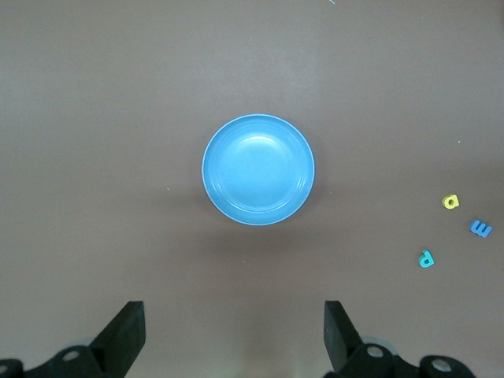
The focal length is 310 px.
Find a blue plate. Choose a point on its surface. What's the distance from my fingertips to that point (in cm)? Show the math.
Where the fingertips would meet: pixel (235, 307), depth ≈ 16.4 cm
Blue plate: pixel (257, 169), depth ≈ 55.4 cm
Forward = object depth - fingertip depth = 55.4 - 16.4 = 39.0 cm
Right of the fingertips ≈ 1.7 cm
Down from the fingertips ≈ -10.3 cm
Distance = √(forward² + right² + down²) = √(39.0² + 1.7² + (-10.3)²) = 40.4 cm
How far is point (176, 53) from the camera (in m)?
0.52
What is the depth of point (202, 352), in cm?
64.0
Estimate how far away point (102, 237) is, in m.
0.59
